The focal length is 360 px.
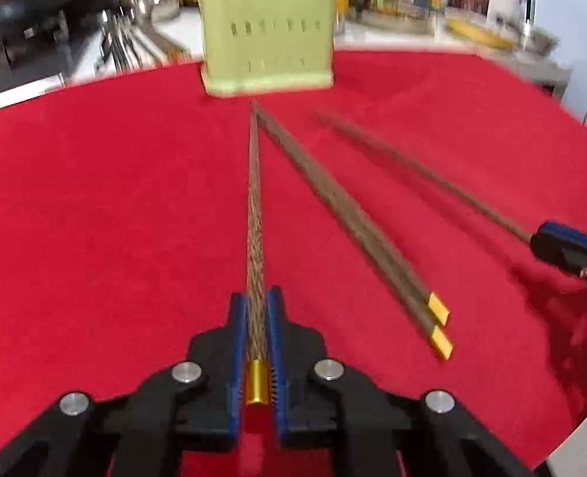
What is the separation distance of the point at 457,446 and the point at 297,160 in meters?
0.226

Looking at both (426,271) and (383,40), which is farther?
(383,40)

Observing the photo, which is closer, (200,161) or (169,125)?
(200,161)

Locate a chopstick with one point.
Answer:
(256,232)

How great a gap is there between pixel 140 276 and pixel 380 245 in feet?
0.448

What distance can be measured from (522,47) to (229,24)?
0.784 meters

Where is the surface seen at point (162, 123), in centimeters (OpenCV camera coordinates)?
(-11.4, -10.1, 28.8)

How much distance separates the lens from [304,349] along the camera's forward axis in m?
0.090

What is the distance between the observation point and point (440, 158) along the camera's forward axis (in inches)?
10.95

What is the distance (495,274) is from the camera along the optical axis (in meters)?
0.198

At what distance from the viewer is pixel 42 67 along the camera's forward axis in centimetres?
39.4

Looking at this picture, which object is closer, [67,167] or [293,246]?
[293,246]

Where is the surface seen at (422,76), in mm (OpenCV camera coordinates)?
(171, -204, 408)

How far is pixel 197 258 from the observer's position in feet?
0.633

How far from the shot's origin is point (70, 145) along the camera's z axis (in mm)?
262

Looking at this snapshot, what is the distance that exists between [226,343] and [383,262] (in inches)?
4.98

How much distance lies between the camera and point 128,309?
0.547 feet

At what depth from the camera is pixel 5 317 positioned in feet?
0.490
